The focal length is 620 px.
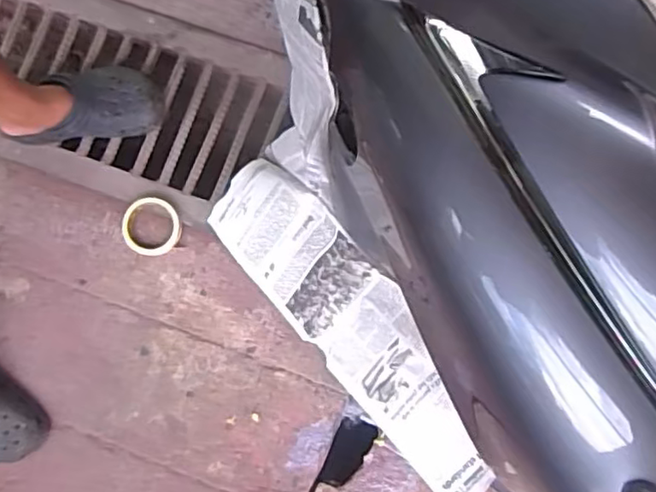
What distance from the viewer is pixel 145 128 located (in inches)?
41.64

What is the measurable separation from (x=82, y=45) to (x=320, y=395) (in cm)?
84.9

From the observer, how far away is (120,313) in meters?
1.032

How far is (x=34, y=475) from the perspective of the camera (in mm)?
1003

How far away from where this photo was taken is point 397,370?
0.786 metres

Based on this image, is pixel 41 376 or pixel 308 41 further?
pixel 41 376

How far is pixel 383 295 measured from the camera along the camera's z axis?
801 mm

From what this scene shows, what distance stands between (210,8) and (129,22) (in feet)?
0.472

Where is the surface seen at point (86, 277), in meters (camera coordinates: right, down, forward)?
(-0.407, 0.053, 1.049)

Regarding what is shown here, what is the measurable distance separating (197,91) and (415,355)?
62.9 cm

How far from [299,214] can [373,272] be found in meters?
0.139

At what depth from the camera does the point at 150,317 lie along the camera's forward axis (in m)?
1.028

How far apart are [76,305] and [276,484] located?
442 millimetres

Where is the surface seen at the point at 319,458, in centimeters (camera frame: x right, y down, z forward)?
(-1.3, 33.9, 99.2)

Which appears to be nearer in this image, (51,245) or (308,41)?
(308,41)

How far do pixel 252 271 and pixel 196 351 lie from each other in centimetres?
20.4

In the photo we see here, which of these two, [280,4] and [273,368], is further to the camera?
[273,368]

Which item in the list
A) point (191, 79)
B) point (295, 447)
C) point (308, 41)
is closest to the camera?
point (308, 41)

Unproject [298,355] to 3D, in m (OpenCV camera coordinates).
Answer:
(-0.048, 0.178, 1.008)

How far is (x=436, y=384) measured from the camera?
765 millimetres

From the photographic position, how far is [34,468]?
3.295 ft

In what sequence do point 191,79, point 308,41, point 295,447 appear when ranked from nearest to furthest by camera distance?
point 308,41, point 295,447, point 191,79

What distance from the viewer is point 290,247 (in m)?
0.873
